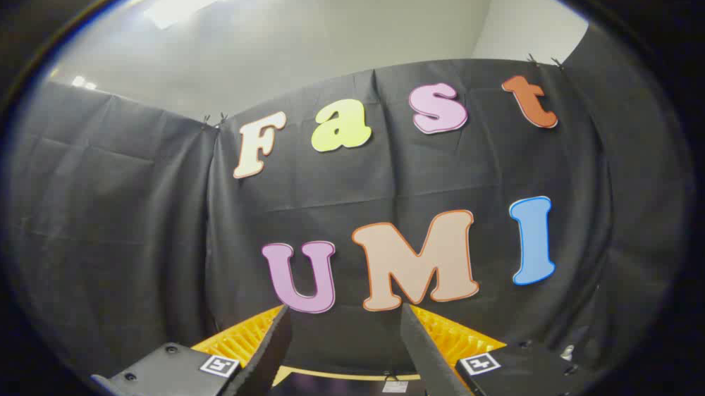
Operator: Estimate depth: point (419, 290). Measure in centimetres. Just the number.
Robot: 61.1
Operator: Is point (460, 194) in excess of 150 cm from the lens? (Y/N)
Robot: N.
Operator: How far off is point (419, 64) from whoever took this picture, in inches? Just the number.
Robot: 31.4
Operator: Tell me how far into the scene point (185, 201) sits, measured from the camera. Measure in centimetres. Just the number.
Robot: 80.4
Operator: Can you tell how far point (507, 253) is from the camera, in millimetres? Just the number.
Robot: 552
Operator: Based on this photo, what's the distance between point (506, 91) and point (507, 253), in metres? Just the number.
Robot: 0.679
